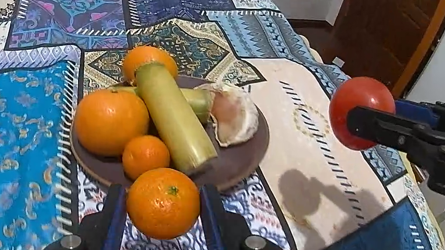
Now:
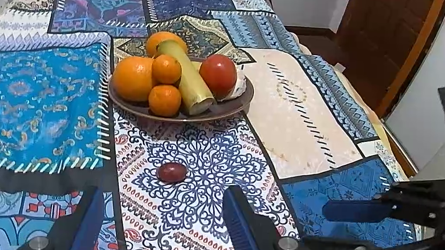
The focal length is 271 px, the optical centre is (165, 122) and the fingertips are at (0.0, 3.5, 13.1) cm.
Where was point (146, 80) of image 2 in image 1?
[119, 128]
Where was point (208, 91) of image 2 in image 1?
[208, 142]
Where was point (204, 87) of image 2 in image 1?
[201, 137]
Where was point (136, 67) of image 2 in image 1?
[104, 110]
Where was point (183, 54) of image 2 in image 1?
[170, 81]
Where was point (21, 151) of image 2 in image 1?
out of view
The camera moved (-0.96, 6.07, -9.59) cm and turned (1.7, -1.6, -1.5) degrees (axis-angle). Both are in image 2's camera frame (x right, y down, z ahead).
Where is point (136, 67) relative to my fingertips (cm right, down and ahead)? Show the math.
In image 1: (104, 110)
Lens distortion: small
With the camera's turn undone = (104, 110) rotated by (-1.7, 1.6, 1.5) degrees = (112, 117)
Disparity in y = 117 - 67 = 50 px
Pixels from centre = 117 - 122 = -5 px
Depth = (focal length × move down - pixels from centre × move ahead) / disparity = (271 × 6.07 - (-5) × (-9.59)) / 50 = (1644.97 - 47.95) / 50 = 1597.02 / 50 = 31.9 cm
Right of the camera = (x - centre x) × depth / focal length = (136 - 165) × 31.9 / 271 = -3.4 cm
Down from the camera = (y - centre y) × depth / focal length = (67 - 122) × 31.9 / 271 = -6.5 cm
From the fingertips = (right, down, depth) - fingertips = (-3.4, -6.5, 31.9) - (0.0, 3.5, 13.1) = (-3.4, -10.0, 18.8) cm
Is that point where the fingertips would close? no
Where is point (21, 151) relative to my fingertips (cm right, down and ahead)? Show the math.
In image 1: out of view, so can't triangulate
Depth ≈ 27.0 cm
Right of the camera ≈ -16.0 cm
Down from the camera ≈ 3.2 cm
From the fingertips = (right, down, depth) - fingertips = (-16.0, 3.2, 27.0) - (0.0, 3.5, 13.1) = (-16.0, -0.3, 13.9) cm
Is that point where the fingertips would close? no
